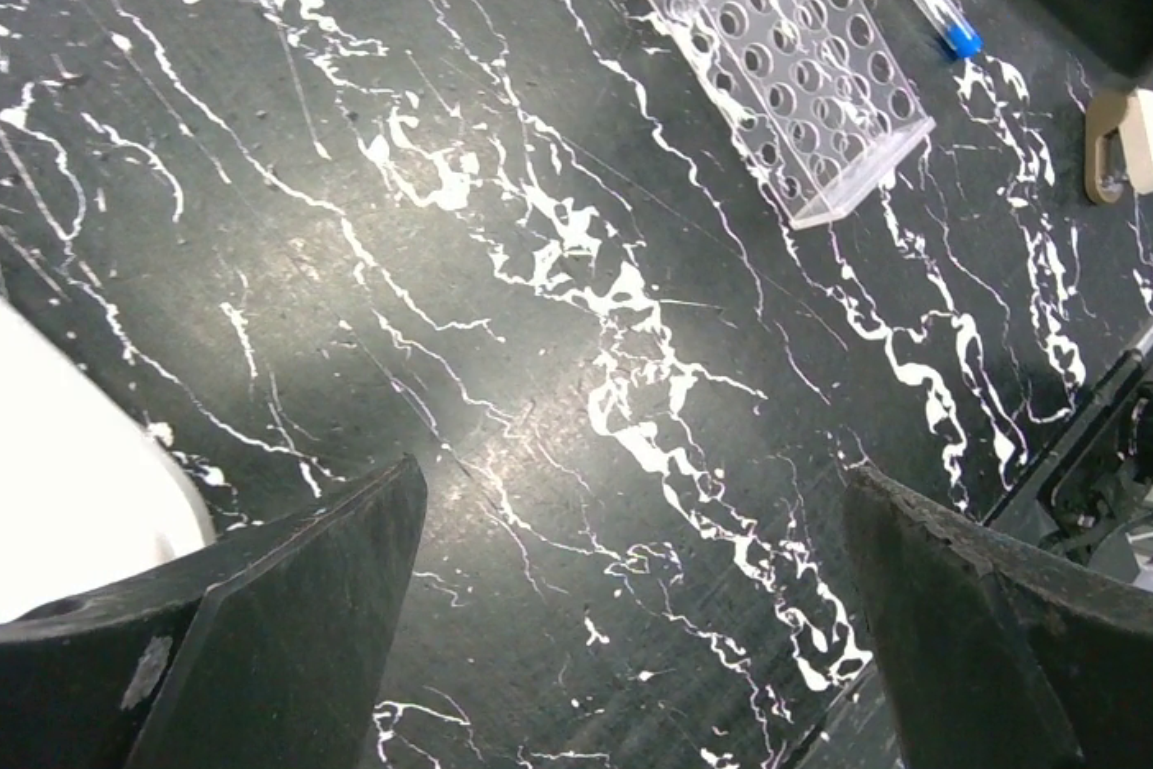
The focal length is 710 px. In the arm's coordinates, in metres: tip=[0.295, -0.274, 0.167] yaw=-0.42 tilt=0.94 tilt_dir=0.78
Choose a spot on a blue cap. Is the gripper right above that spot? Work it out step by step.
Blue cap: pixel (963, 40)
Spot straight below the gripper: (466, 428)
Error right in the picture ≈ 0.259 m
Error up in the picture ≈ 0.201 m
Picture right, in the arm's axes = (cos(yaw), sin(yaw)) = (cos(-0.42), sin(-0.42)) = (0.913, -0.408)
Picture up, in the arm's axes = (-sin(yaw), cos(yaw)) = (0.408, 0.913)
Move = error right × picture right + error up × picture up = 0.259 × (0.913, -0.408) + 0.201 × (0.408, 0.913) = (0.318, 0.078) m
Goal = tip + move = (0.295, -0.274) + (0.318, 0.078) = (0.613, -0.196) m
Distance to move = √(0.318² + 0.078²) = 0.327 m
Lined up (within 0.02 m)? 0.327 ≥ 0.02, so no
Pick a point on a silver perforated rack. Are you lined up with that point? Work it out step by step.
Silver perforated rack: pixel (794, 64)
Spot straight below the gripper: (466, 428)
Error right in the picture ≈ 0.153 m
Error up in the picture ≈ 0.170 m
Picture right, in the arm's axes = (cos(yaw), sin(yaw)) = (cos(-0.42), sin(-0.42)) = (0.913, -0.408)
Picture up, in the arm's axes = (-sin(yaw), cos(yaw)) = (0.408, 0.913)
Move = error right × picture right + error up × picture up = 0.153 × (0.913, -0.408) + 0.170 × (0.408, 0.913) = (0.209, 0.093) m
Goal = tip + move = (0.295, -0.274) + (0.209, 0.093) = (0.504, -0.181) m
Distance to move = √(0.209² + 0.093²) = 0.229 m
Lined up (within 0.02 m)? 0.229 ≥ 0.02, so no
